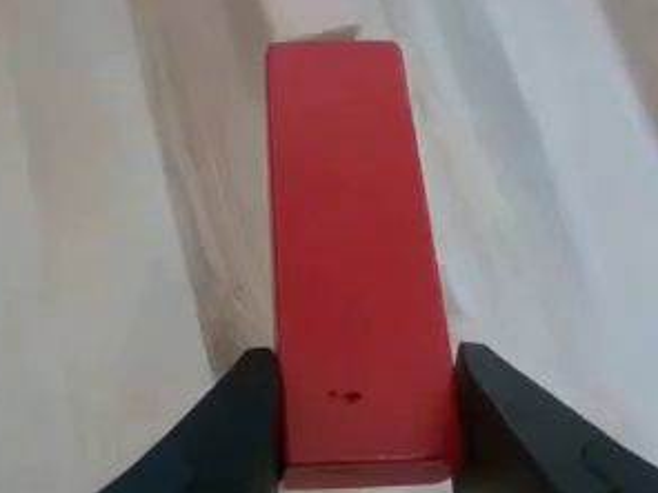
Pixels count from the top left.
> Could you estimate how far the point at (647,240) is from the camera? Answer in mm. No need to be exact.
258
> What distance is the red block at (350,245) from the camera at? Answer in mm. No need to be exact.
111
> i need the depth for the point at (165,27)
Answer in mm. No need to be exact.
256
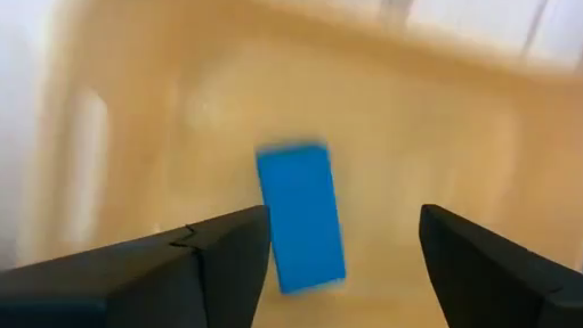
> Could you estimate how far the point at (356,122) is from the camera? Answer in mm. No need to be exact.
190
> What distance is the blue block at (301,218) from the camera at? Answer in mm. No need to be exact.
163
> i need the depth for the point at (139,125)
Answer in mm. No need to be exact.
174
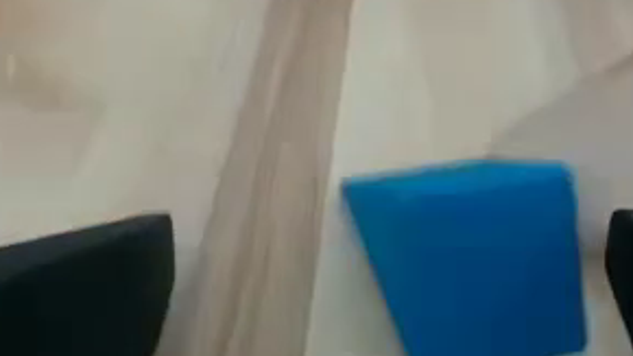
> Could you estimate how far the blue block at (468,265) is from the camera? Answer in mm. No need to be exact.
105
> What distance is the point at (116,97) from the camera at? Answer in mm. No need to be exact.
132
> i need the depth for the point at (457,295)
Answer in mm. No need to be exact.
104
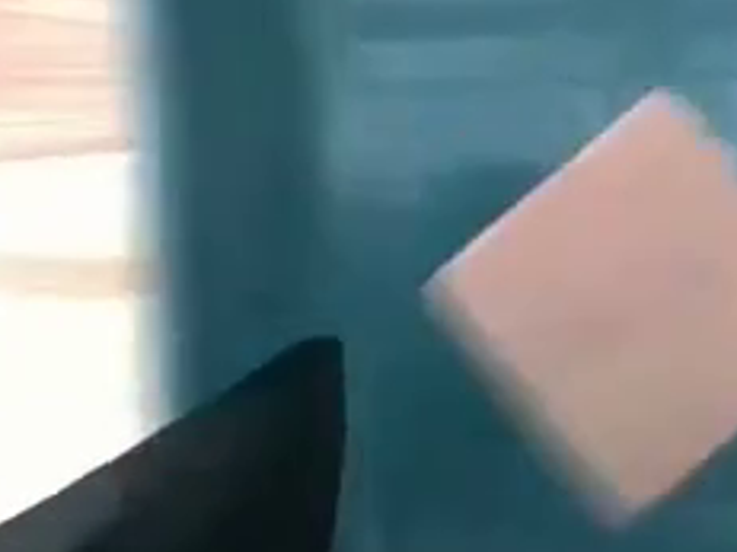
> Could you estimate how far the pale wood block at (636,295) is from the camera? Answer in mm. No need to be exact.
94
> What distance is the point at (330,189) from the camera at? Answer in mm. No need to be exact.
160
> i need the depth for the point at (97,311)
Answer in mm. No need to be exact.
167
